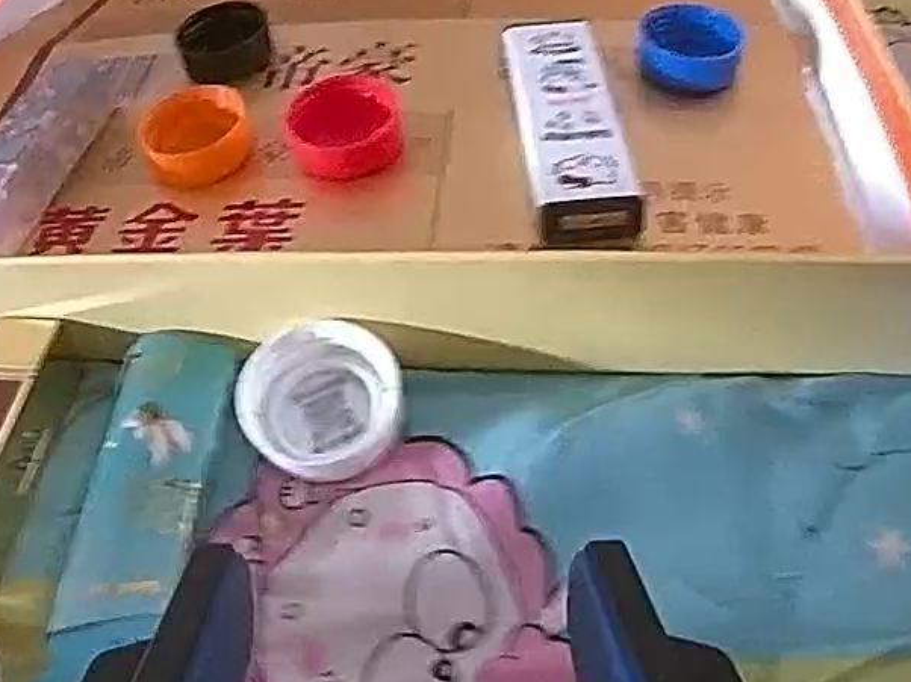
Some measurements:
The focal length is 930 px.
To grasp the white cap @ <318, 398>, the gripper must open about 3 cm.
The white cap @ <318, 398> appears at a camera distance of 18 cm.
